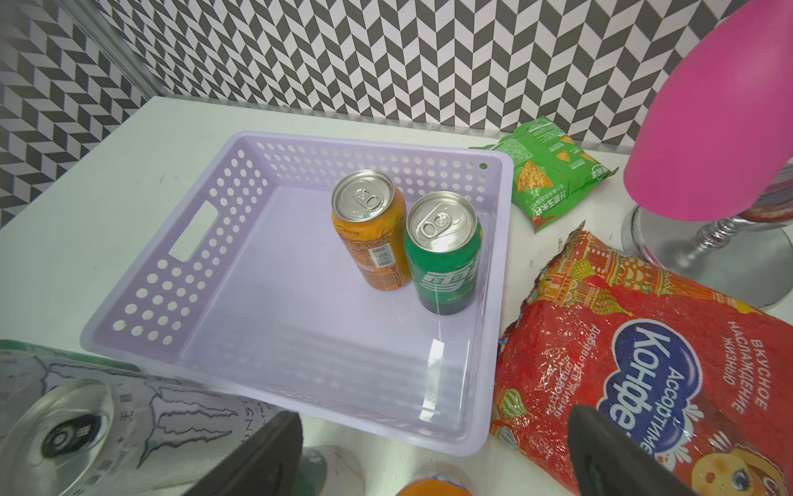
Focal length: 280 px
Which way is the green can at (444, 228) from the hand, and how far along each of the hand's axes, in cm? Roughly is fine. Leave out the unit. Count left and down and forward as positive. -2, -1, 14
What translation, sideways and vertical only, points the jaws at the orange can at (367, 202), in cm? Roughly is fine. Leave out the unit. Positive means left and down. 4, -2
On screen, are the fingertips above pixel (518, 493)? yes
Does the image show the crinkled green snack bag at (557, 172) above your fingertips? yes
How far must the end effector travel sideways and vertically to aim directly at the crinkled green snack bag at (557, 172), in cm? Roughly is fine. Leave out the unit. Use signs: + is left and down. -17, -3
